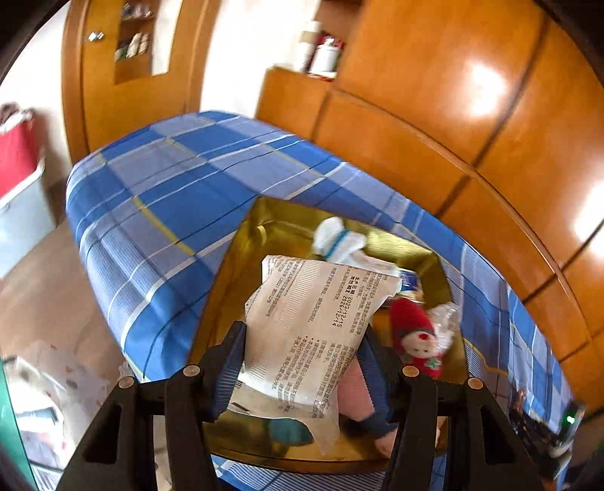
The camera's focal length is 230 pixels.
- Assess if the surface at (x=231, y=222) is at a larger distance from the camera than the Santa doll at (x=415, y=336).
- yes
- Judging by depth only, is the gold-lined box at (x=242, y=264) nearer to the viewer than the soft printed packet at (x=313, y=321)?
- no
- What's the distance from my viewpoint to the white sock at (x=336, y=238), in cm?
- 25.3 cm
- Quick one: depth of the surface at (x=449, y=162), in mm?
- 396 mm
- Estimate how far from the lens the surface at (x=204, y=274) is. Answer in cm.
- 23.3 cm
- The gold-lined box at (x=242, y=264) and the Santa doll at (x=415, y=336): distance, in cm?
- 20.0 cm
